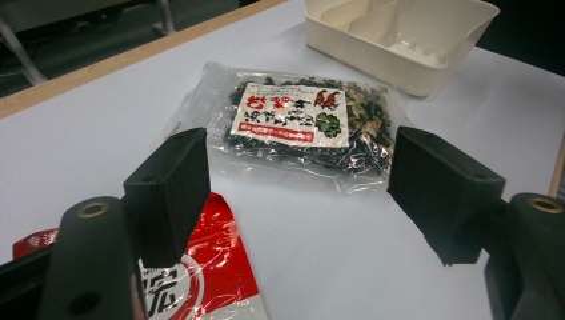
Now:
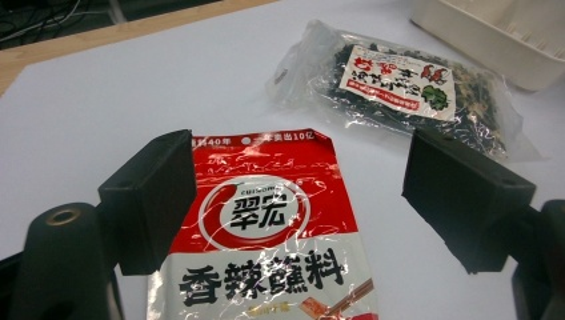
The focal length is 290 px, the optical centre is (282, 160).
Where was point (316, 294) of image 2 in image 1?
out of view
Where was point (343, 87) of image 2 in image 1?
[234, 132]
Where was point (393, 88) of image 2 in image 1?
[287, 123]
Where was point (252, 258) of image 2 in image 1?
out of view
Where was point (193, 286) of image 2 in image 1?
out of view
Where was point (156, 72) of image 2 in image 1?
[31, 154]
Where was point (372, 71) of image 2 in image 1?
[265, 108]
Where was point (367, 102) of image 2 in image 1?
[261, 143]
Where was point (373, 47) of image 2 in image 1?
[268, 81]
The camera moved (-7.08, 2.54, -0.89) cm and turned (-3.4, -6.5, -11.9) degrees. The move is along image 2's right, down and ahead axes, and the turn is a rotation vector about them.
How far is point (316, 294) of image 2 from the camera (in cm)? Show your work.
Match in image 1: out of view, so can't triangulate
Depth: about 19.3 cm
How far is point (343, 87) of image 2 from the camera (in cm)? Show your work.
Match in image 1: (234, 132)
Lens distortion: small
With the camera's turn undone = (234, 132) rotated by (3.4, 6.5, 11.9) degrees = (275, 109)
Disparity in x = 275 - 343 = -68 px
Pixels from centre = 275 - 282 = -7 px
Depth = (focal length * move right - pixels from centre * move ahead) / disparity = (290 * (-7.08) - (-7) * (-0.89)) / (-68) = (-2053.2 - 6.23) / (-68) = -2059.43 / (-68) = 30.3 cm
